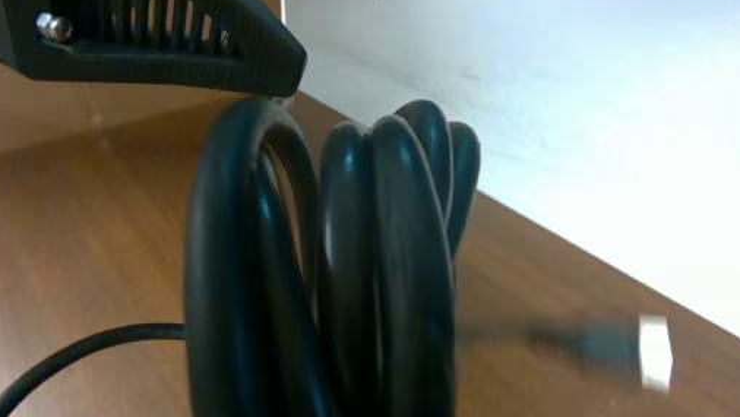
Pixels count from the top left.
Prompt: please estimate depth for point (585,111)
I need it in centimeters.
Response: I'd estimate 59.3 centimeters.

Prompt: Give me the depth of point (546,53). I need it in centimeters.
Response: Its depth is about 60.6 centimeters.

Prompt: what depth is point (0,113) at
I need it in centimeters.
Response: Roughly 76.7 centimeters from the viewpoint.

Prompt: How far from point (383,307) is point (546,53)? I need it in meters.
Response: Roughly 0.616 meters.

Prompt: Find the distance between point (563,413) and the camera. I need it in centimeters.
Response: Around 45.2 centimeters.

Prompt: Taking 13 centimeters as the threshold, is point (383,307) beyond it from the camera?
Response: no

